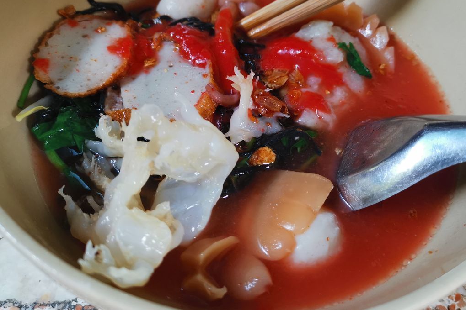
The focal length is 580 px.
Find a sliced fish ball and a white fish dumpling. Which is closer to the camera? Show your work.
Sliced fish ball: at (83, 55), depth ~ 20.7 cm
White fish dumpling: at (187, 2), depth ~ 23.1 cm
Comparison: 20.7 < 23.1
Closer to the camera: sliced fish ball
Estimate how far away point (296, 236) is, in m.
0.175
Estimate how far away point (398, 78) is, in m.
0.223
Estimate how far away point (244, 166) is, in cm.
19.3
